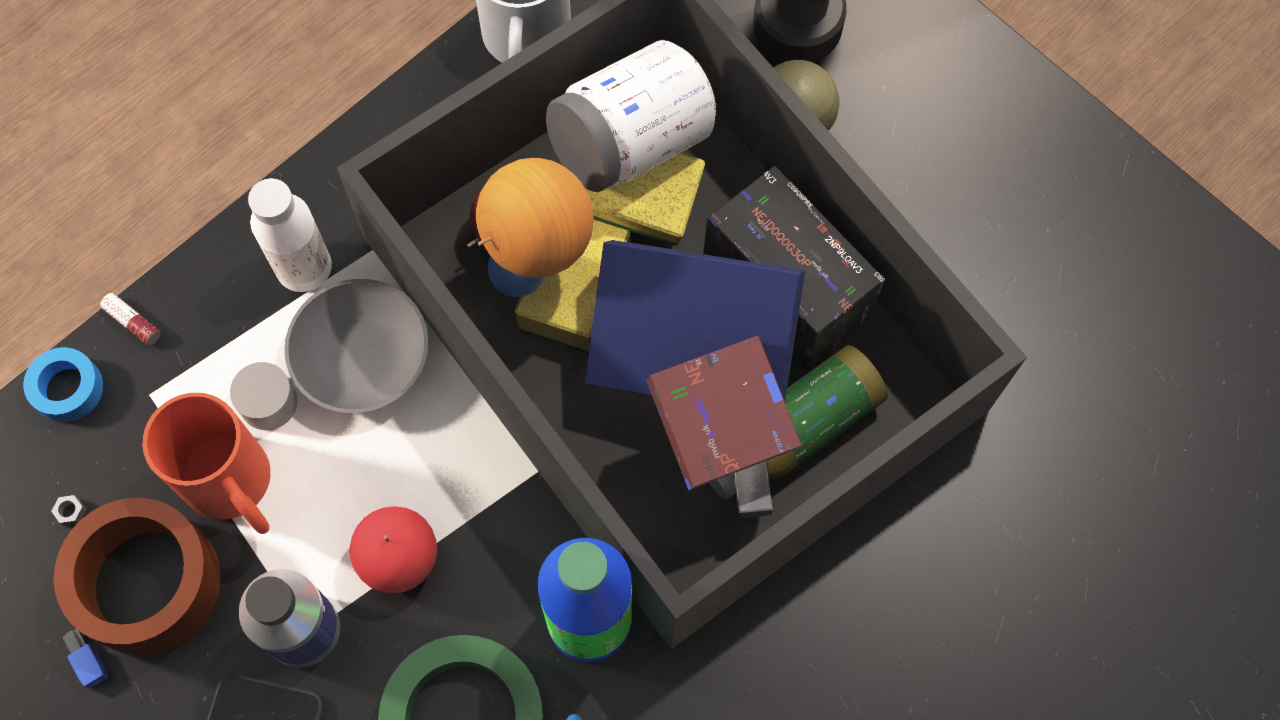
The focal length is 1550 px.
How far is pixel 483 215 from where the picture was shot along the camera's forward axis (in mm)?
1069

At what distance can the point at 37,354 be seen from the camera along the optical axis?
2.094 metres

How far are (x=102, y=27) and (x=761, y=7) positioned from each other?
4.472 ft

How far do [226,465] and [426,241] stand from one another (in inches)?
10.04

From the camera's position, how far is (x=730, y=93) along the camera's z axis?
120.3 cm

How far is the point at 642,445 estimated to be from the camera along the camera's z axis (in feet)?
3.795

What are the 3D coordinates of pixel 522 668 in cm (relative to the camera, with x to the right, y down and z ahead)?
(-8.2, 21.4, 107.9)

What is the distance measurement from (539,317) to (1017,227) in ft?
1.266

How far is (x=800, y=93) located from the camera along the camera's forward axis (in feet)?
3.896

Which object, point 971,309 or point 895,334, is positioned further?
point 895,334

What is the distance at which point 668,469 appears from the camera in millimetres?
1150

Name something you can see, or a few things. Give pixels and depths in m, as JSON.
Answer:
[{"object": "plug", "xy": [84, 659], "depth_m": 1.090}, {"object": "bottle", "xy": [586, 598], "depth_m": 0.964}]

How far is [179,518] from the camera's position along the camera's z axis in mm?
1089

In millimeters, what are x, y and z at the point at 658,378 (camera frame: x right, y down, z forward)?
(12, 12, 1047)

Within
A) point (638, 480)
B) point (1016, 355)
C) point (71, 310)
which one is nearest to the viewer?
point (1016, 355)

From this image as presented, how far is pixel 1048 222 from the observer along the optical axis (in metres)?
1.224

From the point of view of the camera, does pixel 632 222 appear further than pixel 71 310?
No

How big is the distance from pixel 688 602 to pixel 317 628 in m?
0.253
